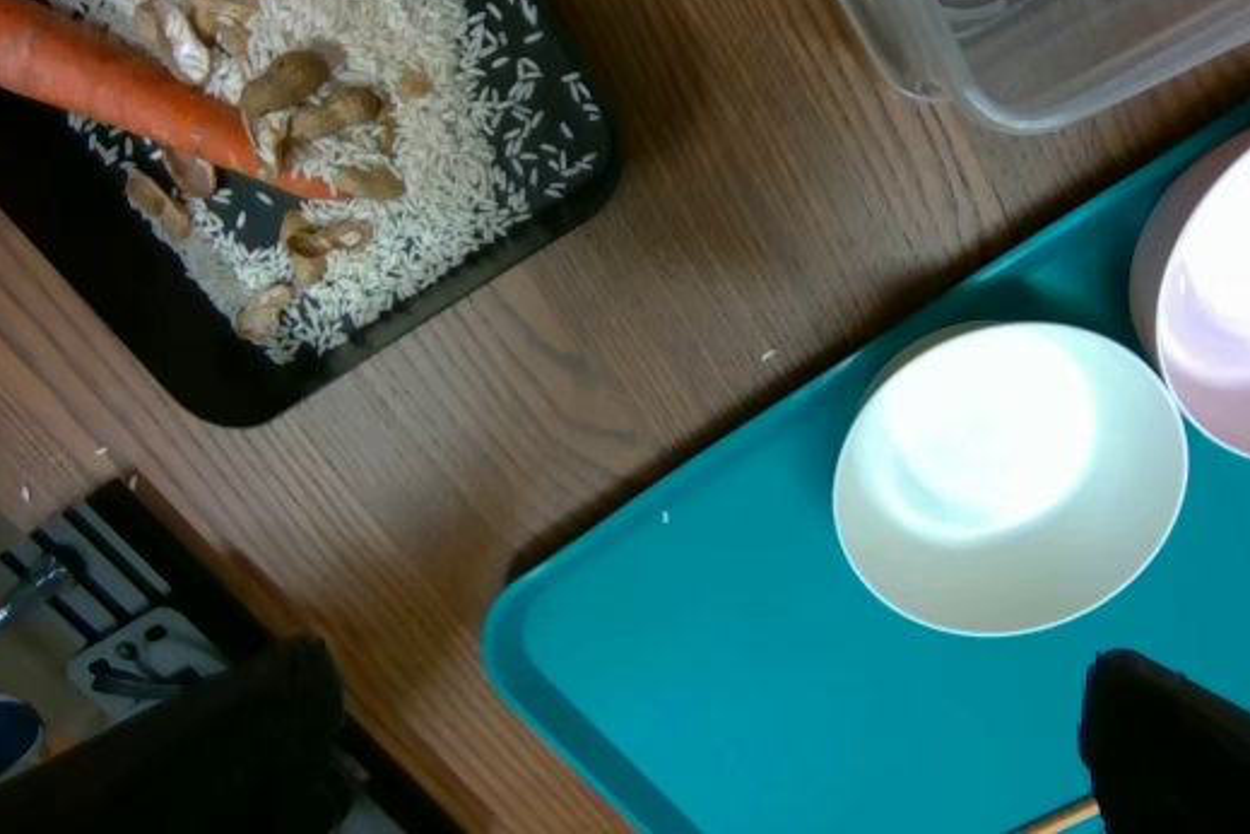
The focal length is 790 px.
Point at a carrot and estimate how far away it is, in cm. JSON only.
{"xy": [22, 47], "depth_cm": 24.5}
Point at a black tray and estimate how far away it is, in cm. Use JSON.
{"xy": [6, 136], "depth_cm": 27.3}
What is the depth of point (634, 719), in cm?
37.0
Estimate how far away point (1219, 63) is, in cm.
26.4
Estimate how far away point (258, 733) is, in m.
0.08
